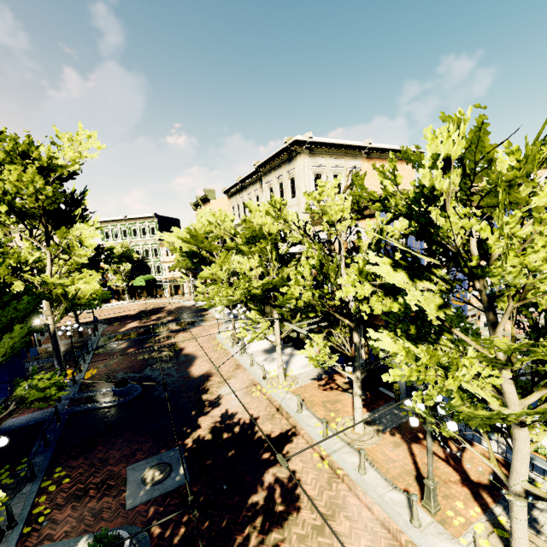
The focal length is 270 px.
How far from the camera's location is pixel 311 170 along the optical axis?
17922 mm

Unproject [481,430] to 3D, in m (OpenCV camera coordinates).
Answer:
(5.01, 3.77, 6.58)

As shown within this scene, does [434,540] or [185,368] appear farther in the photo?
[185,368]

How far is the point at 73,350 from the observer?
19938 millimetres

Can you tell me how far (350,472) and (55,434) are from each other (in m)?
13.4

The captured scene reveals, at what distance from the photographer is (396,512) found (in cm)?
797

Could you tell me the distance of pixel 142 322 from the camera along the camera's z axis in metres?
32.5

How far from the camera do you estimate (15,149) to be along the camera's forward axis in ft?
48.4

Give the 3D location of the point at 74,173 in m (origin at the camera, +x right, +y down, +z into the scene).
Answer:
(-13.65, -6.90, 18.78)

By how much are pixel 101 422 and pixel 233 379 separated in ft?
23.2

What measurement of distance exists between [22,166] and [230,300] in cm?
1436

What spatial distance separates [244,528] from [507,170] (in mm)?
11171

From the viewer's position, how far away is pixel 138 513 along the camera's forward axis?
28.9 feet

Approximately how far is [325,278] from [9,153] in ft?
59.0

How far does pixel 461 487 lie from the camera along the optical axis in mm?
8578

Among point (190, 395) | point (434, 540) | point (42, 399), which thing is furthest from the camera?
point (190, 395)

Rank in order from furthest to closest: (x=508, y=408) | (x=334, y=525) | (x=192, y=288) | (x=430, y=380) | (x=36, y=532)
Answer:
(x=192, y=288) → (x=36, y=532) → (x=334, y=525) → (x=508, y=408) → (x=430, y=380)

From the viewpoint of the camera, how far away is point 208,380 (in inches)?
672

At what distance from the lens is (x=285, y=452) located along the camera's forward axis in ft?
35.3

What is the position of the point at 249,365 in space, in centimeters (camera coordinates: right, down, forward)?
(-158, 617, 1838)

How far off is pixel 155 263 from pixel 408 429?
45.7 m

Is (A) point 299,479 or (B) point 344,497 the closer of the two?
(B) point 344,497

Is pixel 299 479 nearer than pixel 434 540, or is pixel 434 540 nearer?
pixel 434 540
